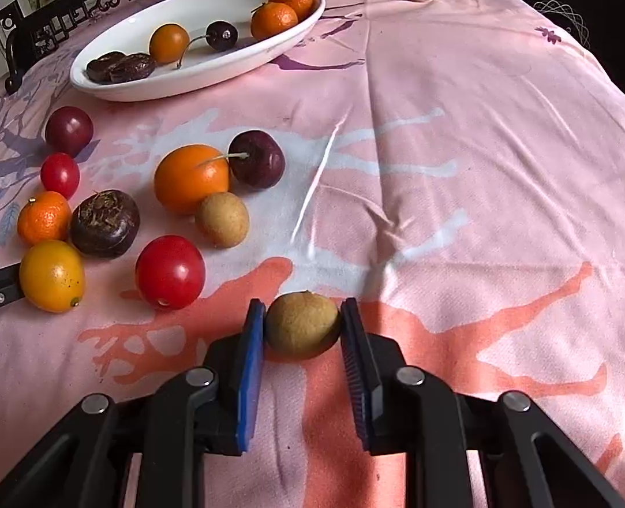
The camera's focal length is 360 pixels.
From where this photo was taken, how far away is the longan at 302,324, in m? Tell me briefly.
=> In this image, the depth of the longan at 302,324 is roughly 0.113 metres.
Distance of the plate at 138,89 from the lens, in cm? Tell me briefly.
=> The range from the camera to the plate at 138,89 is 20.9 centimetres.
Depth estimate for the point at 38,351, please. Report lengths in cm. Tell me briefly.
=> Looking through the camera, the point at 38,351 is about 13.9 centimetres away.
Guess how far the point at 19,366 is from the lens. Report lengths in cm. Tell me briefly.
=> The depth of the point at 19,366 is 13.4 centimetres.
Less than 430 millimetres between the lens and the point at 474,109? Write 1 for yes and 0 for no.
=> 1
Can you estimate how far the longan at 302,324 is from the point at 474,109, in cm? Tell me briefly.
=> The distance separating the point at 474,109 and the longan at 302,324 is roughly 18.4 centimetres.
